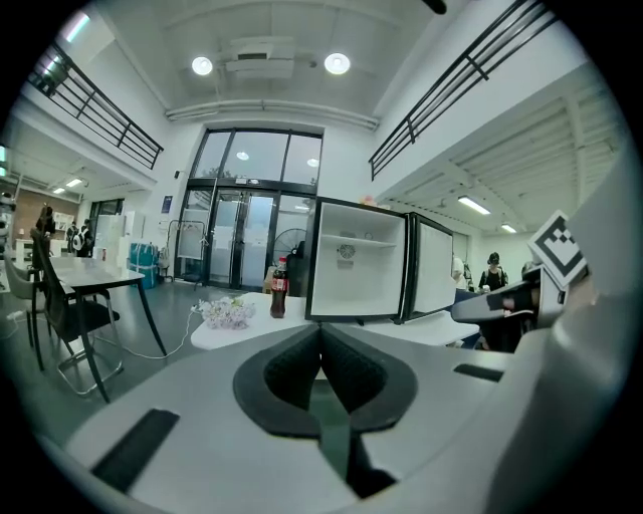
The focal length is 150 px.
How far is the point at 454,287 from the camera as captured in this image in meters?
0.674

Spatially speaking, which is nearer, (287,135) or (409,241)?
(409,241)

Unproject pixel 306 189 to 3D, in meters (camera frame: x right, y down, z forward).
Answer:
(-0.317, -1.573, 3.629)

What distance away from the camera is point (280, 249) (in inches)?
139.91

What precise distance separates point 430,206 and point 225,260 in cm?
552.6

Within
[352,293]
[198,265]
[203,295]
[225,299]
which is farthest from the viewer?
[198,265]

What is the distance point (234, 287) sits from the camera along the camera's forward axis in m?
3.325

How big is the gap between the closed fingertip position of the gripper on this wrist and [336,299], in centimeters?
68.6

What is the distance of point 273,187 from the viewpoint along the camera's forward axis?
137.74 inches

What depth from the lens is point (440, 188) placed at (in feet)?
8.196

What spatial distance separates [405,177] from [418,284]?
234.7cm

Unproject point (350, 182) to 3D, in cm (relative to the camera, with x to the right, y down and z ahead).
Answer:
(76.9, -176.8, 360.1)

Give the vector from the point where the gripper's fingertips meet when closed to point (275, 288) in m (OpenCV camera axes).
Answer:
(-0.178, 0.089, 0.460)

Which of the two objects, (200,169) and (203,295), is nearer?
(203,295)

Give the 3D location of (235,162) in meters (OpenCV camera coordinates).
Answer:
(-2.231, -2.395, 3.393)

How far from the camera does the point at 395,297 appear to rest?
61.5 cm

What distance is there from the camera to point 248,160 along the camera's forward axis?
3.456 m

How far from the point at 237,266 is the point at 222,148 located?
3.360m

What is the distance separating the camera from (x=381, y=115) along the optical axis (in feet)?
10.310

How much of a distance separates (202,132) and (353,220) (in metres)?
5.334

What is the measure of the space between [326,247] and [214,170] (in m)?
4.359

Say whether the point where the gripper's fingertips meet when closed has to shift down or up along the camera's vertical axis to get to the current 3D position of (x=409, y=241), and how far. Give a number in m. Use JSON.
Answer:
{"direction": "up", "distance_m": 0.099}

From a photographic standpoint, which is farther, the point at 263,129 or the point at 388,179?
the point at 263,129

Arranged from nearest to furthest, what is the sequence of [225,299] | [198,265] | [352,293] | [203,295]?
1. [225,299]
2. [352,293]
3. [203,295]
4. [198,265]

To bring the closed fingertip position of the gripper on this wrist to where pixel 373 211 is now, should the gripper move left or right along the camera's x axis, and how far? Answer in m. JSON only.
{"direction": "right", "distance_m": 0.213}

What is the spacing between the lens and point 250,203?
3.467 meters

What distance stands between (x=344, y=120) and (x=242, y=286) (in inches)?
204.20
